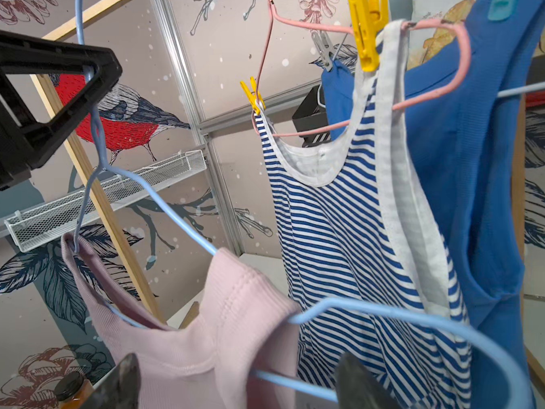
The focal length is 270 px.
<question>how far is the yellow clothespin at (x=371, y=62) in front of gripper along the direction its pointing
Roughly is fine.</question>
<answer>15 centimetres.</answer>
<question>Find the left/right offset of the yellow clothespin at (x=371, y=62) relative to the tips of the gripper. Roughly is fine.</question>
<answer>9 centimetres to the right.</answer>
